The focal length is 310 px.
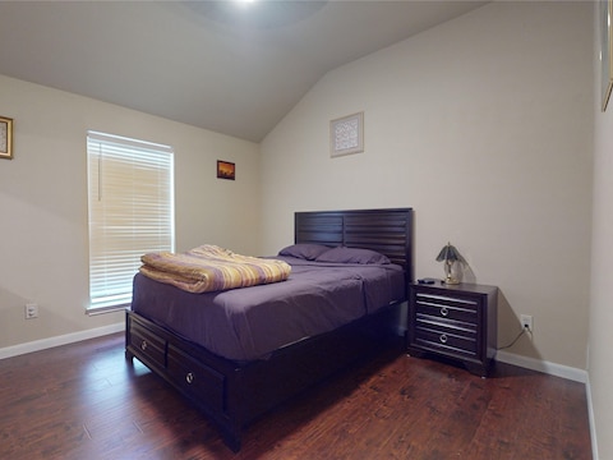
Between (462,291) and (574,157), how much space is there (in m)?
1.22

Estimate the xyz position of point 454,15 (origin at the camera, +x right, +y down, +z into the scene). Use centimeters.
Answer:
(129, -189, 279)

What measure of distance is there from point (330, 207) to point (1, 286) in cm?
316

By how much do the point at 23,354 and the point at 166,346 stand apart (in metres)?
1.65

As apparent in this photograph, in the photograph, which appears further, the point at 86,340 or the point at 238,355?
the point at 86,340

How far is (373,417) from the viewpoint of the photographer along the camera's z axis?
1809mm

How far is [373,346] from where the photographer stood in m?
2.64

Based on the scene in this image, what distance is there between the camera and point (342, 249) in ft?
10.8

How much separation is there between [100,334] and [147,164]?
73.0 inches

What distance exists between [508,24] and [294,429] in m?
3.31

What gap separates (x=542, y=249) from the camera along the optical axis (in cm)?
240

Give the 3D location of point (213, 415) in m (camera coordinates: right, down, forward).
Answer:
(-0.49, 0.98, 1.62)

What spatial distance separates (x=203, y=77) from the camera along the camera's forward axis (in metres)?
3.21

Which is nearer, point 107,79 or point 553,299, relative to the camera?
point 553,299

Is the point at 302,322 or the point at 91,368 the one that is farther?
the point at 91,368

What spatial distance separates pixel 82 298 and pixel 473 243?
365 cm

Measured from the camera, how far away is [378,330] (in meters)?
2.72

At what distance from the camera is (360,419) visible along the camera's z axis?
5.84ft

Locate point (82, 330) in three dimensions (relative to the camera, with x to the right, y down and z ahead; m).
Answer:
(-2.18, 0.97, 2.93)

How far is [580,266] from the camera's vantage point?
7.44 feet

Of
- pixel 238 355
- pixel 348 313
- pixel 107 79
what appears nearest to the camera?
pixel 238 355

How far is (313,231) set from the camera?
3855mm

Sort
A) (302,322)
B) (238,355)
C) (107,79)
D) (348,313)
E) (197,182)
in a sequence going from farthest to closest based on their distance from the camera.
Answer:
(197,182) > (107,79) > (348,313) > (302,322) > (238,355)
